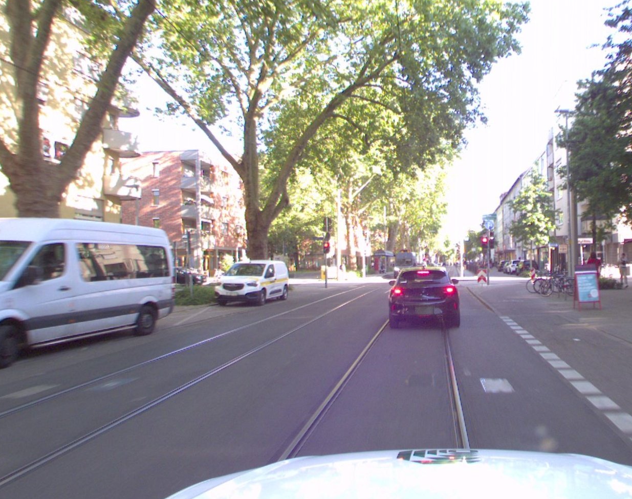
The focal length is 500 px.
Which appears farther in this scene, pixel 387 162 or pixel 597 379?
pixel 387 162

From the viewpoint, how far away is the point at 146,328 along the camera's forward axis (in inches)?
512

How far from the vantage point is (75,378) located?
8.00 meters

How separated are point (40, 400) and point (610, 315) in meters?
12.2

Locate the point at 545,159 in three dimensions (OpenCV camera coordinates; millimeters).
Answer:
(28169, -11044, 56398)

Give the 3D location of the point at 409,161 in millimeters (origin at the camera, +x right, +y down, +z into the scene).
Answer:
(5713, -5119, 28906)

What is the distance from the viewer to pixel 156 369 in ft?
27.1

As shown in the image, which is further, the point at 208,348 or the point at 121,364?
the point at 208,348

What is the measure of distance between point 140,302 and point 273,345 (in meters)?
4.30

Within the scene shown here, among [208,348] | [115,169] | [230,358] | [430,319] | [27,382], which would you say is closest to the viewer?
[27,382]

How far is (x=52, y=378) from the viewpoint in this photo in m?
8.21

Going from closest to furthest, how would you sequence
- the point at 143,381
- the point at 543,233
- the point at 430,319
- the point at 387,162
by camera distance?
the point at 143,381
the point at 430,319
the point at 387,162
the point at 543,233

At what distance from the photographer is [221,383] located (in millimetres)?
6889

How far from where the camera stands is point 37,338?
1016cm

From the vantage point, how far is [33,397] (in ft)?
23.1

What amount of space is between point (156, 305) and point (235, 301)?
6.82m

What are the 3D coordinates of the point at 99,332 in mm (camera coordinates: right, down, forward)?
(-4258, 1722, 11605)

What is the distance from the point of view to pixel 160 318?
13.7 m

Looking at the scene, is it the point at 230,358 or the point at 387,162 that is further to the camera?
the point at 387,162

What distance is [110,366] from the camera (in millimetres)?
8751

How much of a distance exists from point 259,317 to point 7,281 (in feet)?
23.2

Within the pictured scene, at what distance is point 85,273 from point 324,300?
11.7 m

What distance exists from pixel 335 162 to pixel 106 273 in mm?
22165
